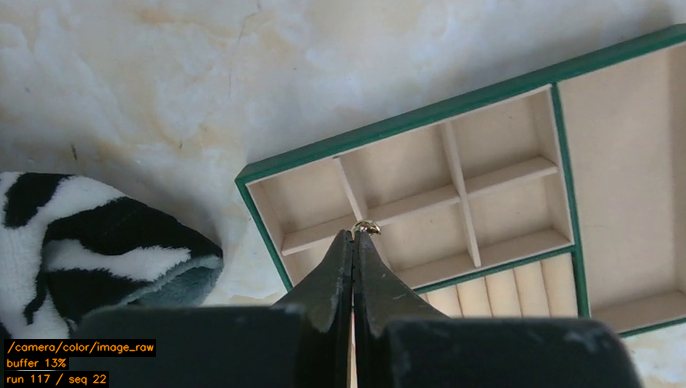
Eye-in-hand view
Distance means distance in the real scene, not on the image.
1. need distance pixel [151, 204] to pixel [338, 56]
0.127 metres
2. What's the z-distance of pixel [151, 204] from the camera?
0.210 metres
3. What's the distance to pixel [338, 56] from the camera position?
0.181 metres
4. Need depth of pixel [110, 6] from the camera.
0.175 metres
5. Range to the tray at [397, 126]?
0.171 metres
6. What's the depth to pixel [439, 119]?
0.168 metres
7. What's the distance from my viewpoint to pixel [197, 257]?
0.183 metres
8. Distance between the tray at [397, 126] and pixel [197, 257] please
0.111 metres
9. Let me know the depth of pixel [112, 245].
0.176 metres
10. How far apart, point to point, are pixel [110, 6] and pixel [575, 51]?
0.216 metres
